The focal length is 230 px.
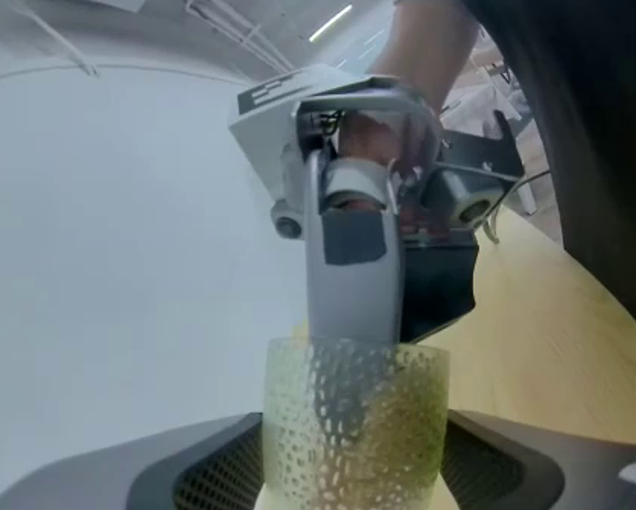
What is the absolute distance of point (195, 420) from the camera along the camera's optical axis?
33.6cm

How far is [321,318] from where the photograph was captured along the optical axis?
7.4cm

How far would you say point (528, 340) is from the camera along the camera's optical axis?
0.182 metres

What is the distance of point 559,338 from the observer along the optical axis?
154 millimetres

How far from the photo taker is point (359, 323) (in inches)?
2.85

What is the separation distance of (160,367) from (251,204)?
0.730m

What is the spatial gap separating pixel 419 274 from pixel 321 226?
74mm

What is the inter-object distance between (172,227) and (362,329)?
2.242ft

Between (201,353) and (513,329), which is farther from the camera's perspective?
(201,353)

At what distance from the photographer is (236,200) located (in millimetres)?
905

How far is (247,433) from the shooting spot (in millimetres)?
58

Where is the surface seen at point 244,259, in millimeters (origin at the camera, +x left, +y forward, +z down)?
(235, 730, 11)

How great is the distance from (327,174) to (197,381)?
0.482 m

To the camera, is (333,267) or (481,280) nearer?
(333,267)

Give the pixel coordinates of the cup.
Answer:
(353, 469)

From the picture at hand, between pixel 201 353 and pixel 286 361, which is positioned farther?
pixel 201 353

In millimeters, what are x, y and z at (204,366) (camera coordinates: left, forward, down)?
(245, 427, 223)

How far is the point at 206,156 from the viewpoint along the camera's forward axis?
3.112ft
